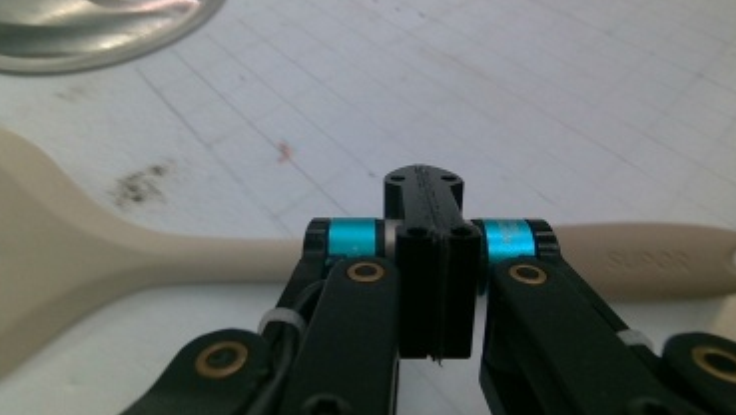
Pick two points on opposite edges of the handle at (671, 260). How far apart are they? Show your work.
True span: about 2.1 cm
Opposite edges: (671, 224), (671, 298)
Span in pixels = 298 - 224 = 74 px
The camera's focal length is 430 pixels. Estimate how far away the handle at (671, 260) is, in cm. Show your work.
Distance from the camera = focal length * true span / span in pixels = 430 * 2.1 / 74 = 12.2 cm
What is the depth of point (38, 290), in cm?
12.2
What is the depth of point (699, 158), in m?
0.17
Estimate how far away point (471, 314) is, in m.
0.07
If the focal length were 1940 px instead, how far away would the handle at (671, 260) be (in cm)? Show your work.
Distance from the camera = focal length * true span / span in pixels = 1940 * 2.1 / 74 = 55.1 cm
